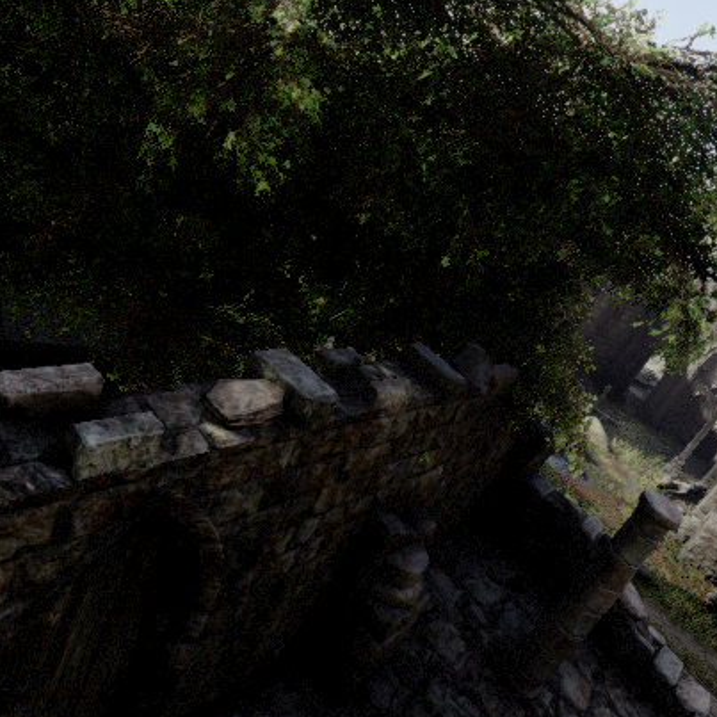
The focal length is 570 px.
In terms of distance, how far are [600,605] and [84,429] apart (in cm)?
844

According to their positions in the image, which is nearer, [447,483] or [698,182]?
[698,182]

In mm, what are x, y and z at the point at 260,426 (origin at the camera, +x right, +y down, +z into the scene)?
(-771, 505, 4604)

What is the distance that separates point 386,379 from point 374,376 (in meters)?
0.41

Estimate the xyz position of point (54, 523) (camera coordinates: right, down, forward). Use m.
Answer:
(-1.77, 0.94, 3.48)

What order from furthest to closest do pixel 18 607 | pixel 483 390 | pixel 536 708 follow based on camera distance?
pixel 536 708, pixel 483 390, pixel 18 607

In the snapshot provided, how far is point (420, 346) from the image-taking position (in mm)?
7265

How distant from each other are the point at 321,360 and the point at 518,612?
819cm

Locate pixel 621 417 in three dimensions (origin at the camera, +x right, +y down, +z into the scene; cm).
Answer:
(1613, 338, 3580)

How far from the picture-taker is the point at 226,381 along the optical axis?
186 inches

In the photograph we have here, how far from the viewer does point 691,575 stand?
20.6 m

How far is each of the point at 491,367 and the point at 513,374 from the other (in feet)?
1.62

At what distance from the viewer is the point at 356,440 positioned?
5.89 metres

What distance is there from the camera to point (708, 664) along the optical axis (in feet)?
54.7

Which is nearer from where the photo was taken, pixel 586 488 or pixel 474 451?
pixel 474 451

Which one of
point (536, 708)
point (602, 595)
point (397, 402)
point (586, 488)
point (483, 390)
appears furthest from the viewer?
point (586, 488)

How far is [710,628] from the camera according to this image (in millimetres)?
18329

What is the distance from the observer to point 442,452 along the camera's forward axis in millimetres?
8041

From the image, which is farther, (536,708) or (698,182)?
(536,708)

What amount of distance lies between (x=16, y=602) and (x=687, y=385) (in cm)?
4145

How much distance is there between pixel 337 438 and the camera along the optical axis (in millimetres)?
5554

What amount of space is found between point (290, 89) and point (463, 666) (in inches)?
366

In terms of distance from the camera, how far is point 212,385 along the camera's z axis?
188 inches
